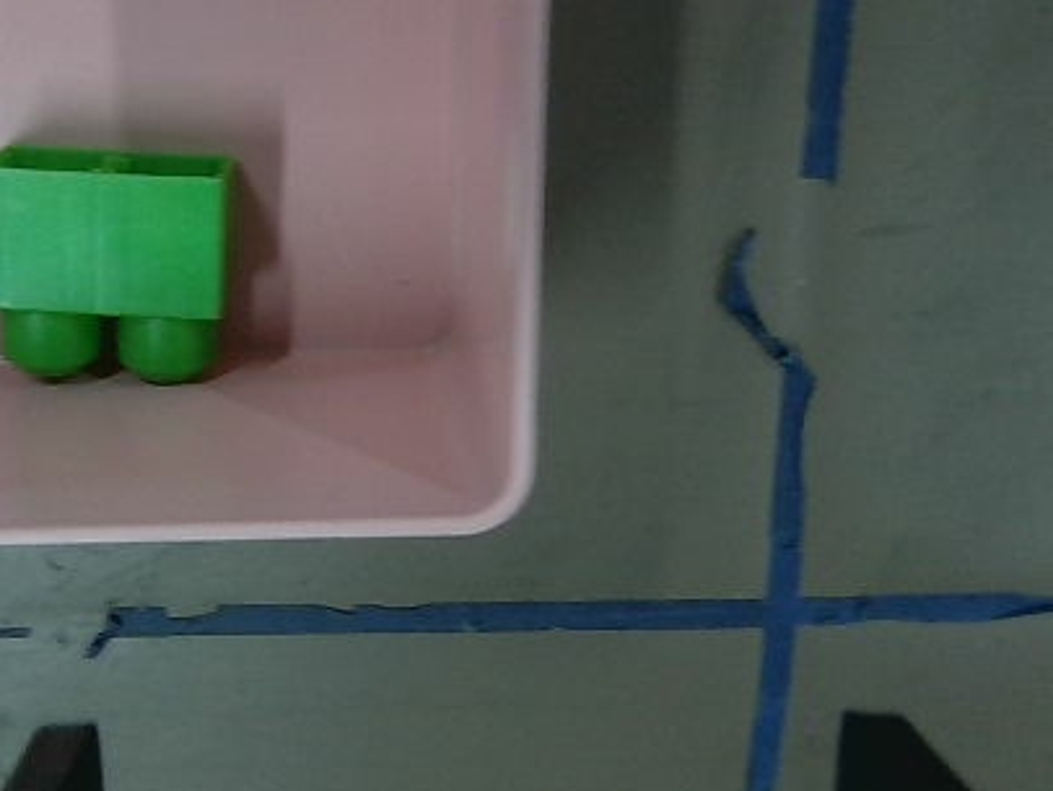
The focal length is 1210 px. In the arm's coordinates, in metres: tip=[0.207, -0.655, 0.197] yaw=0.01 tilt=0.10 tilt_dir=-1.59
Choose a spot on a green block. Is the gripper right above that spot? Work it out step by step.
Green block: pixel (118, 234)
Where the gripper would land: (426, 451)
Offset right in the picture ≈ -0.077 m
Offset up in the picture ≈ 0.048 m
Picture right, in the arm's axes = (cos(yaw), sin(yaw)) = (cos(0.01), sin(0.01)) = (1.000, 0.010)
Picture up, in the arm's axes = (-sin(yaw), cos(yaw)) = (-0.010, 1.000)
Move = offset right × picture right + offset up × picture up = -0.077 × (1.000, 0.010) + 0.048 × (-0.010, 1.000) = (-0.077, 0.047) m
Goal = tip + move = (0.207, -0.655) + (-0.077, 0.047) = (0.130, -0.608) m
Distance to move = √((-0.077)² + 0.047²) = 0.090 m
Lined up (within 0.02 m)? 0.090 ≥ 0.02, so no
